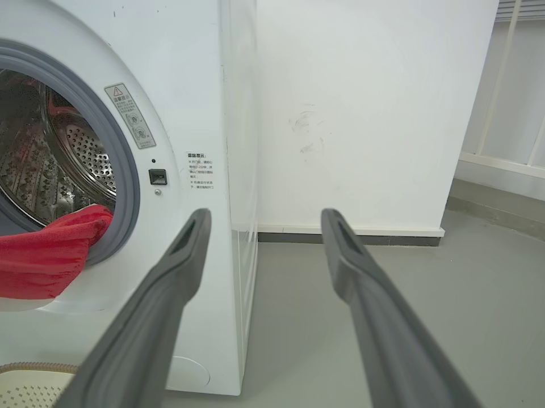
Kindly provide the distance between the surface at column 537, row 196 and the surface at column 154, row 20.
172.7cm
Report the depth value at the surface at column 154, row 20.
27.7cm
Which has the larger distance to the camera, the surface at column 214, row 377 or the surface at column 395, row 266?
the surface at column 395, row 266
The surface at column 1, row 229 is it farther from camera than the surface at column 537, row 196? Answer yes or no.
no
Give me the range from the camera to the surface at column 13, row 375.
45.0cm
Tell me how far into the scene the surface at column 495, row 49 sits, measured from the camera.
119.0cm
